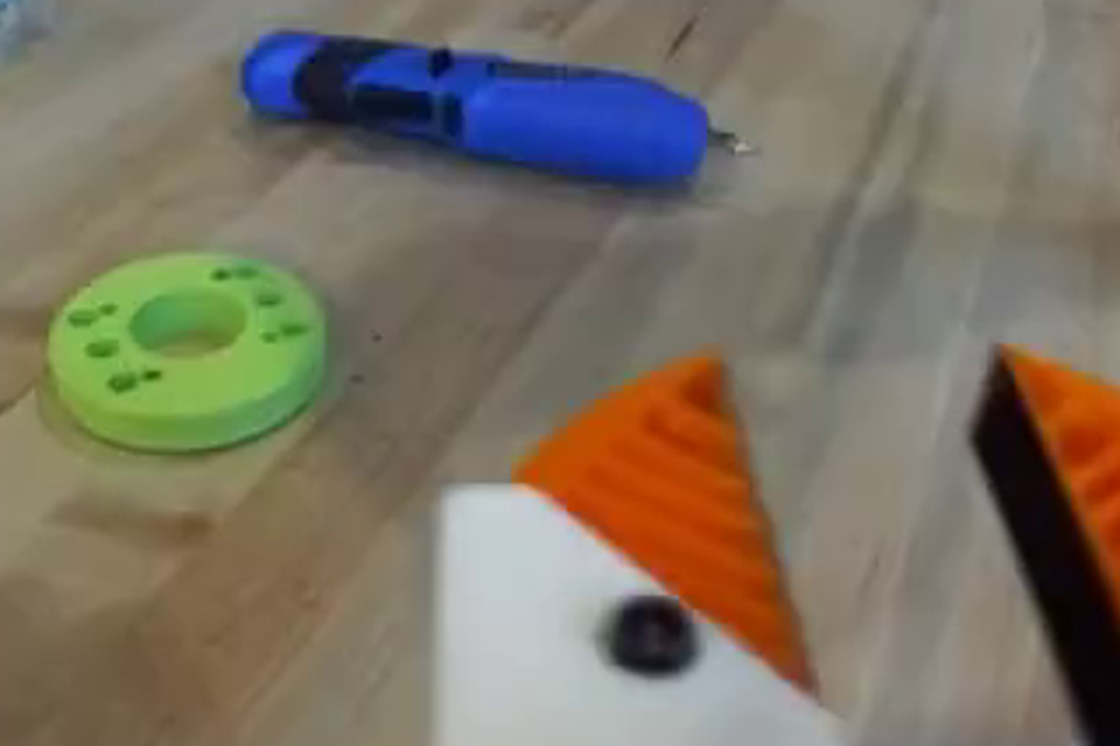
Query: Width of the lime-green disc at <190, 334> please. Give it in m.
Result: approximately 0.087 meters
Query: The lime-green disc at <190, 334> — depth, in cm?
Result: approximately 44.2 centimeters
